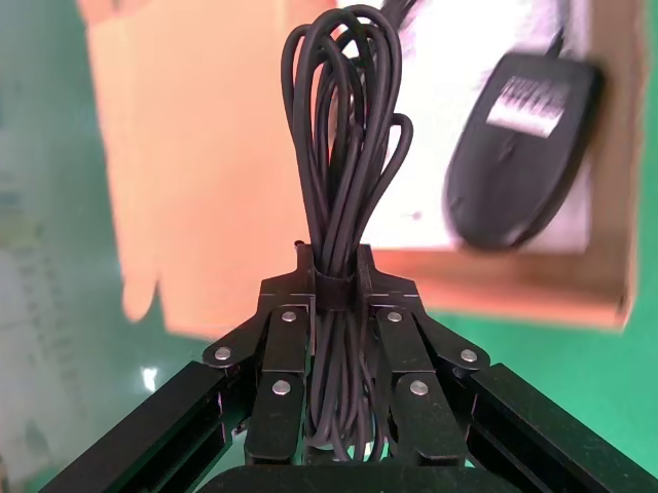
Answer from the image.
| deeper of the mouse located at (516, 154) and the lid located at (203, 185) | lid |
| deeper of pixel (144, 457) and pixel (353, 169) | pixel (353, 169) |
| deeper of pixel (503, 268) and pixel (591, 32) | pixel (503, 268) |
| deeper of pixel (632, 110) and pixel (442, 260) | pixel (442, 260) |
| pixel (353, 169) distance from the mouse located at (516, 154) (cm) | 12.9 |
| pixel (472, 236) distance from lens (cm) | 25.9 |
